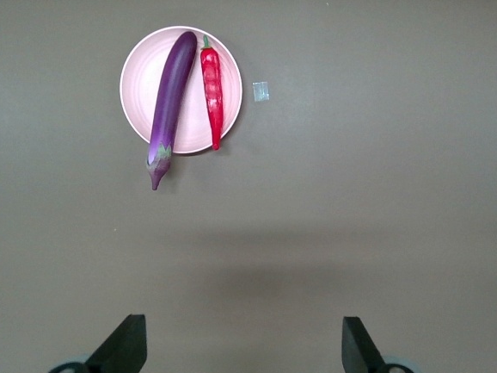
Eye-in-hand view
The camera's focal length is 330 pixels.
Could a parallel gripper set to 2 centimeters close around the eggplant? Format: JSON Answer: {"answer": false}
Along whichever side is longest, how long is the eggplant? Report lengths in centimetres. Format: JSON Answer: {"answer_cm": 23.8}
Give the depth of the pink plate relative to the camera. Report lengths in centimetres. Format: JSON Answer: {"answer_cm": 53.9}
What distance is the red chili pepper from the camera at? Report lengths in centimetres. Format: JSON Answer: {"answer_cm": 51.5}
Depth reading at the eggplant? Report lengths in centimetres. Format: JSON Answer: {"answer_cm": 51.3}
